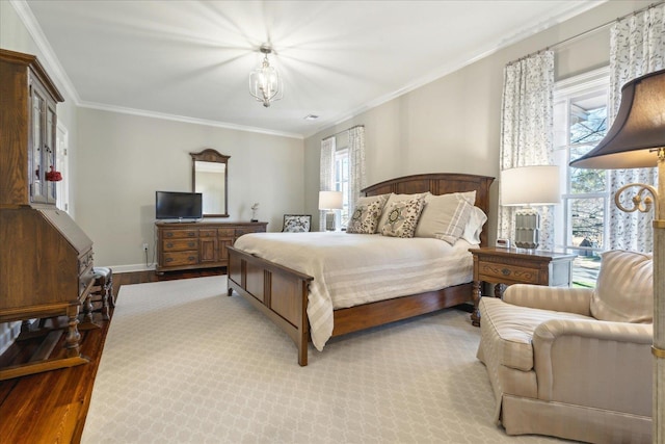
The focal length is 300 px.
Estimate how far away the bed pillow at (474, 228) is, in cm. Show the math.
Edges: (481, 209), (469, 244)
Actual size ≈ 39.1 cm
Size in the image = √((481 − 469)² + (244 − 209)²) = 37 px
Distance = focal length × actual size / size in the image = 300 × 39.1 / 37 = 317.0 cm
